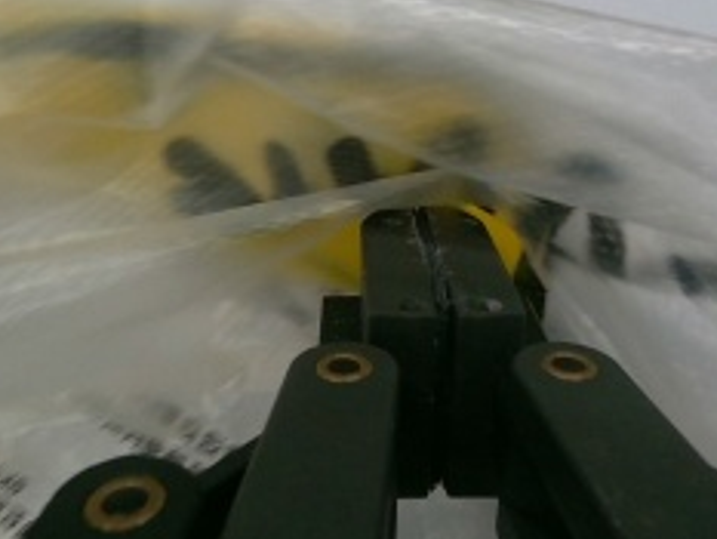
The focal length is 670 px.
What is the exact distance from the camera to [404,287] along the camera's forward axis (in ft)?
0.271

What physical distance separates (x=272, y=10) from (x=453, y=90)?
4.1 centimetres

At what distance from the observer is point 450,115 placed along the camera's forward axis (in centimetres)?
12.4

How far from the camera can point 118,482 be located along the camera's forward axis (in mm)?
62

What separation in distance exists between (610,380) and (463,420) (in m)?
0.018

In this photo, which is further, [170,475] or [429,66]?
[429,66]

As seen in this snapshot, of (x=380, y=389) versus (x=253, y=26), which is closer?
(x=380, y=389)

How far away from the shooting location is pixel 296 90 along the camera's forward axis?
0.427ft

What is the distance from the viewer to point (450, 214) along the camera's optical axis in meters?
0.105

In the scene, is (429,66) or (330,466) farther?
(429,66)

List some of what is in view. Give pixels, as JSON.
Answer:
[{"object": "printed bag", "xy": [192, 180]}]

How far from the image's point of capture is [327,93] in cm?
12.9

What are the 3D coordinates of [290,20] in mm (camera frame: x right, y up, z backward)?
(-14, 50, -133)

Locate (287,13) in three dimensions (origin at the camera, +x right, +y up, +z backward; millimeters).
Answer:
(-14, 52, -133)

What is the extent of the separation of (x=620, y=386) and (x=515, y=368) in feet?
0.035

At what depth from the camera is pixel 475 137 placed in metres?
0.123

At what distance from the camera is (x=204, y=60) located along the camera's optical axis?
136mm

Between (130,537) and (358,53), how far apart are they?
0.324 ft
